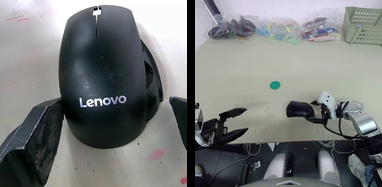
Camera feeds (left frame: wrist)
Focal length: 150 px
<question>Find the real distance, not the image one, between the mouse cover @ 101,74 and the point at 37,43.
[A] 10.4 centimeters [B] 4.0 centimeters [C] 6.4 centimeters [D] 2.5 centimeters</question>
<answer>A</answer>
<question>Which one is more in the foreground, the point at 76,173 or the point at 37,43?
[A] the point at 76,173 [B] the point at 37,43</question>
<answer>A</answer>
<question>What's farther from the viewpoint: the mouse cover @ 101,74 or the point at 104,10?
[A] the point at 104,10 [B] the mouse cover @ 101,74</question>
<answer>A</answer>
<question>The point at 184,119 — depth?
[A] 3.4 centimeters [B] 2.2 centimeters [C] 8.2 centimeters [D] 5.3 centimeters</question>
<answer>C</answer>
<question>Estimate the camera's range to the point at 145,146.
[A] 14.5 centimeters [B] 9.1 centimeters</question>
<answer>B</answer>
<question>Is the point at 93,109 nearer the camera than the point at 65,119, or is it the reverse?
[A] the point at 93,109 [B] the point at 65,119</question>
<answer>A</answer>
